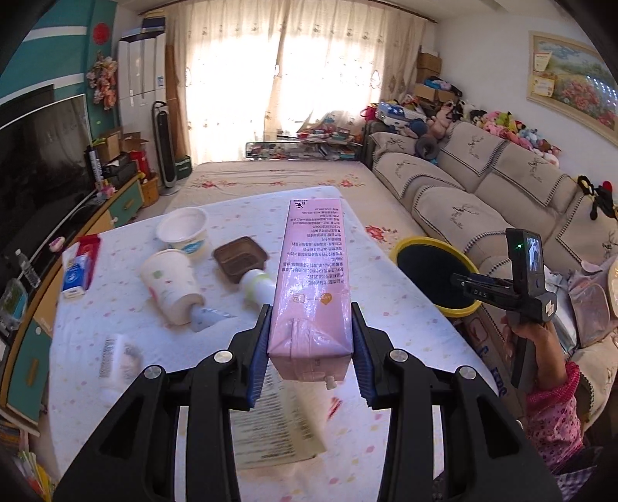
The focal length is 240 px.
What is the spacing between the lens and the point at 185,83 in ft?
6.204

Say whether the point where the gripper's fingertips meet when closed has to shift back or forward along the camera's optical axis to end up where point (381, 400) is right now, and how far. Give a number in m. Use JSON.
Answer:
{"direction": "back", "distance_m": 0.068}

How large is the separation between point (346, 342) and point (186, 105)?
2971 mm

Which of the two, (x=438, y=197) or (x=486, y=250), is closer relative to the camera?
(x=486, y=250)

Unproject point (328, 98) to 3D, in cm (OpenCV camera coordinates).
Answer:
(24.5, -179.9, 231.8)

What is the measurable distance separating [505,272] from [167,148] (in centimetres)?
273.5

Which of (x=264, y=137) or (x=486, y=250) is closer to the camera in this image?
(x=486, y=250)

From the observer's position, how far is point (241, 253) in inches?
14.03

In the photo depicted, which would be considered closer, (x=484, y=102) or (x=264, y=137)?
(x=484, y=102)

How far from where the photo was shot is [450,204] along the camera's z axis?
1196 mm

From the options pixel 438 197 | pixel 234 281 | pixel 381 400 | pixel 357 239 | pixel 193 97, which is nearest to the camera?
pixel 381 400

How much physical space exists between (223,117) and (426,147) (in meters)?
2.199

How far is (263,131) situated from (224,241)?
2.547 metres

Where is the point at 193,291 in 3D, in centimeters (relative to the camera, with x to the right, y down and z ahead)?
(-13.5, 4.4, 25.8)

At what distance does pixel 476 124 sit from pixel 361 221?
5.132 ft

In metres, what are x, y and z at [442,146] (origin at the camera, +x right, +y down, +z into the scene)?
(1.304, -1.039, 1.840)

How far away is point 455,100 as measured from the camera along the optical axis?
1.735m

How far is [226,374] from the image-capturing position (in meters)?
0.070

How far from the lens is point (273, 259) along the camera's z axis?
383 millimetres

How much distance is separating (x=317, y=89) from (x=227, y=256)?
267.5 centimetres

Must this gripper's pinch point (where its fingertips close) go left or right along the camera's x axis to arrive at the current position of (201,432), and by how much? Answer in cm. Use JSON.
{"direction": "left", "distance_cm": 2.6}

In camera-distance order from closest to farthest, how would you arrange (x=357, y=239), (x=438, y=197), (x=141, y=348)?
(x=141, y=348) → (x=357, y=239) → (x=438, y=197)

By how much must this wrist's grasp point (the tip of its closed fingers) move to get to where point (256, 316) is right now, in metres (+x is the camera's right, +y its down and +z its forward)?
(-0.066, 0.045, 0.167)

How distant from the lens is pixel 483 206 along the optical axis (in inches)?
47.78

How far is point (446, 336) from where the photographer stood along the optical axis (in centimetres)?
28.6

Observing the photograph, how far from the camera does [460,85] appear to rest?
1.653 metres

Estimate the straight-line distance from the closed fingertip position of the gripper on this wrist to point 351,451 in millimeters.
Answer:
176
